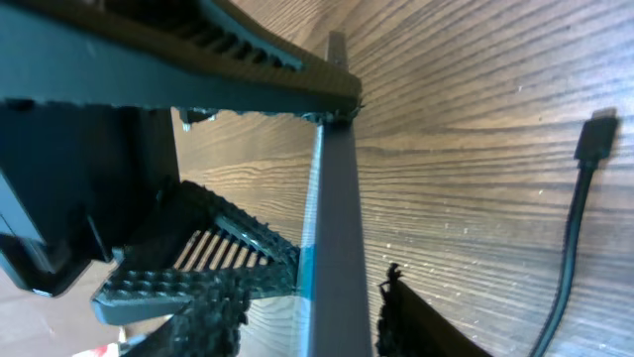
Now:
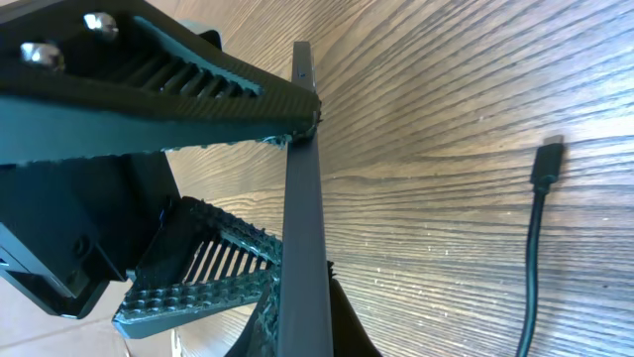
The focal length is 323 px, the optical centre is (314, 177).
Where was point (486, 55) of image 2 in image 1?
[535, 17]
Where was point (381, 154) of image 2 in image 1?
[402, 124]
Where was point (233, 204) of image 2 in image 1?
[235, 173]
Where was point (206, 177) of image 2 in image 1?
[209, 143]
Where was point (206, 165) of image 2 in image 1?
[210, 131]
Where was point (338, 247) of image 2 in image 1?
hidden
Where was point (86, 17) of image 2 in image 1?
out of view
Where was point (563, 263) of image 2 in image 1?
[597, 247]
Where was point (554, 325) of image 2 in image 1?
[579, 311]
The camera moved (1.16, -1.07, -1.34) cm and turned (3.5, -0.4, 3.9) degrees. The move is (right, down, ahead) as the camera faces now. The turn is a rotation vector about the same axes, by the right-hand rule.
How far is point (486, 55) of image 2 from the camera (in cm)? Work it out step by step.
Match in image 1: (535, 17)
Lens distortion: small
Corrected for the turn = (535, 17) rotated by (-3.5, 0.4, -3.9) degrees = (521, 26)
Parallax in x = 521 − 486 = 35 px
Pixels from centre = 521 − 314 = 207 px
Depth = (focal length × move right − pixels from centre × move ahead) ÷ parallax = (323 × 1.16 − 207 × (-1.34)) ÷ 35 = (374.68 − (-277.38)) ÷ 35 = 652.06 ÷ 35 = 18.6 cm
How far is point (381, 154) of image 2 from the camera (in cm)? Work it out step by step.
Match in image 1: (402, 124)
Lens distortion: small
Corrected for the turn = (402, 124) rotated by (-3.5, 0.4, -3.9) degrees = (401, 138)
Parallax in x = 401 − 381 = 20 px
Pixels from centre = 401 − 314 = 87 px
Depth = (focal length × move right − pixels from centre × move ahead) ÷ parallax = (323 × 1.16 − 87 × (-1.34)) ÷ 20 = (374.68 − (-116.58)) ÷ 20 = 491.26 ÷ 20 = 24.6 cm
